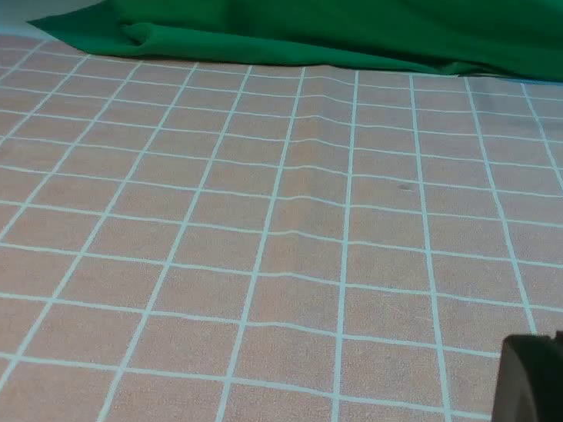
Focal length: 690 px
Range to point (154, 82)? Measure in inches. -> 24.3in
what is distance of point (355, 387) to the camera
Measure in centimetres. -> 33.3cm
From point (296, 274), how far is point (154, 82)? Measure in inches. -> 11.4in
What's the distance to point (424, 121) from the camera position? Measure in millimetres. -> 578mm
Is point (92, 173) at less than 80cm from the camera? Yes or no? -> yes
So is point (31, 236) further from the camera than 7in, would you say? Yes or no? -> yes
